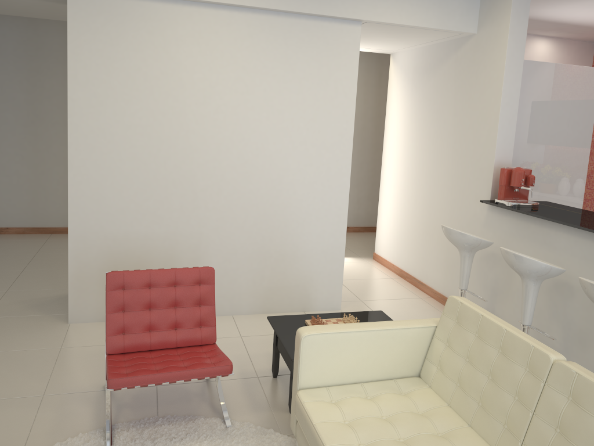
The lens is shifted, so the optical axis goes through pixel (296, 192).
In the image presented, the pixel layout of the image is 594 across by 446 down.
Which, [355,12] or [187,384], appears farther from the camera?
[355,12]

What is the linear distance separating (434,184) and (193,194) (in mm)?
2669

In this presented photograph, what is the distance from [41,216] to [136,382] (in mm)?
5430

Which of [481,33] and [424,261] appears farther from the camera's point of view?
[424,261]

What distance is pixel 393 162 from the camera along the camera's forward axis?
6602mm

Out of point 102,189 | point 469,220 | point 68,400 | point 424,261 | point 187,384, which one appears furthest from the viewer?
point 424,261

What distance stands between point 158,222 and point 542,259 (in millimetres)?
3199

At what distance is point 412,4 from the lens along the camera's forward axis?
186 inches

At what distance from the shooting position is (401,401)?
2618mm

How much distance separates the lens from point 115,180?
433 cm

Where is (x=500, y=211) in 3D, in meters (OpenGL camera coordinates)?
(1.82, -0.17, -4.58)

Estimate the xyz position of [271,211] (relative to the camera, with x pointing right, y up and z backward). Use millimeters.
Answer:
(-239, -170, -4745)

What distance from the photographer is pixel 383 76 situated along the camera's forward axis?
336 inches

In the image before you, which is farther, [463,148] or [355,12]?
[463,148]

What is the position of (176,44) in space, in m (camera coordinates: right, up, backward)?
(-1.01, 1.24, -4.30)

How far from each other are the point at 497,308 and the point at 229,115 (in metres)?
2.94

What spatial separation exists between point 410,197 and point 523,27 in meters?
2.30

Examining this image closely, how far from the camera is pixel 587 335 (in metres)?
3.66

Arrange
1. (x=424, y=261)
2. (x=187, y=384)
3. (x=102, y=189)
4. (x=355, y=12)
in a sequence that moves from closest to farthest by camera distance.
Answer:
(x=187, y=384)
(x=102, y=189)
(x=355, y=12)
(x=424, y=261)

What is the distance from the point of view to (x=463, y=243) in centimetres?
430

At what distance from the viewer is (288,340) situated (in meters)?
3.33

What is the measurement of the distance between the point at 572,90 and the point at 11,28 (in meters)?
6.93

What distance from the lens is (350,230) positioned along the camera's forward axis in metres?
8.76
